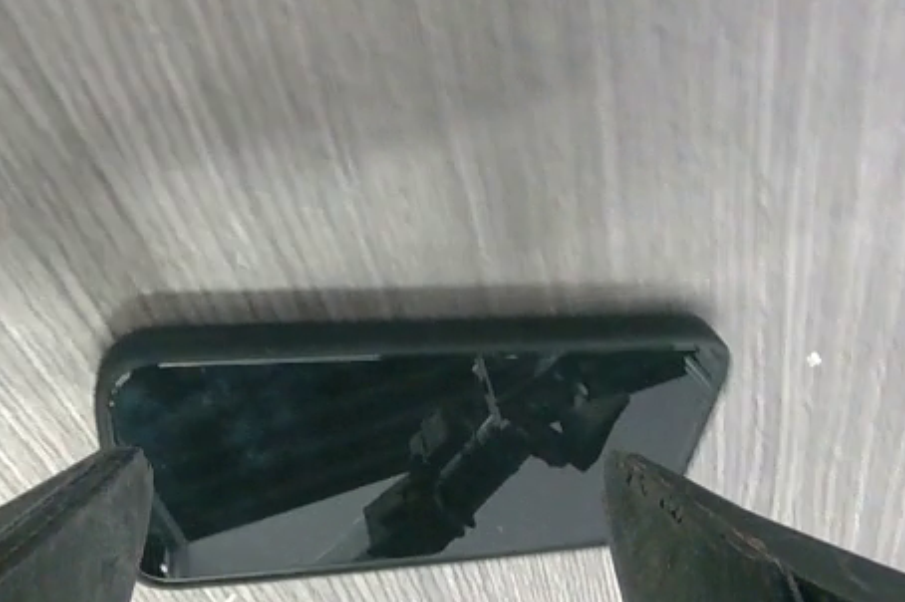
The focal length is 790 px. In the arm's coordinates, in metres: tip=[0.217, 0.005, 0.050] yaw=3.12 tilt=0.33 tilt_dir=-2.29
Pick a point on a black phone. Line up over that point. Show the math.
Black phone: pixel (313, 447)
Where the gripper would land: (346, 375)
Error right in the picture ≈ -0.008 m
Error up in the picture ≈ -0.020 m
Picture right, in the arm's axes = (cos(yaw), sin(yaw)) = (cos(3.12), sin(3.12)) = (-1.000, 0.022)
Picture up, in the arm's axes = (-sin(yaw), cos(yaw)) = (-0.022, -1.000)
Move = error right × picture right + error up × picture up = -0.008 × (-1.000, 0.022) + (-0.020) × (-0.022, -1.000) = (0.008, 0.020) m
Target = tip + move = (0.217, 0.005) + (0.008, 0.020) = (0.225, 0.025) m
Length of the move = √(0.008² + 0.020²) = 0.022 m
Lined up already (within 0.02 m)? 0.022 ≥ 0.02, so no
